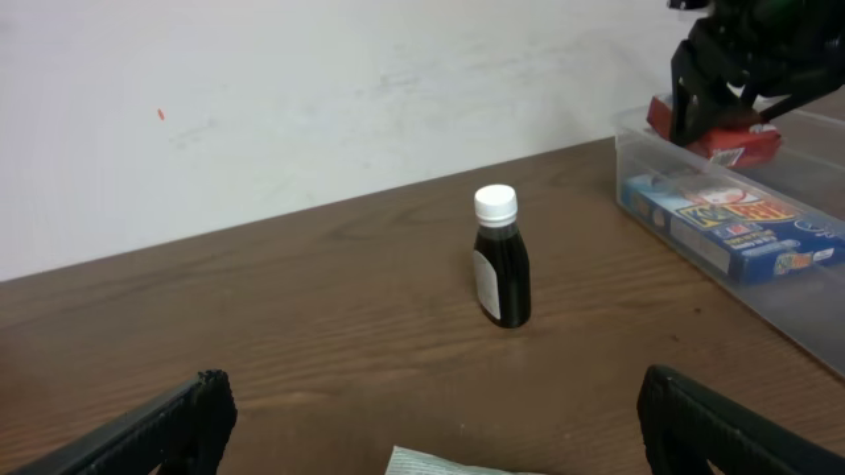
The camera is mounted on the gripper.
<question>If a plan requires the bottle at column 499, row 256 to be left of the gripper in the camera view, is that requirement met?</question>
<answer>No</answer>
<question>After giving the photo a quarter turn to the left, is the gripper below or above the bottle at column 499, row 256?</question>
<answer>Below</answer>
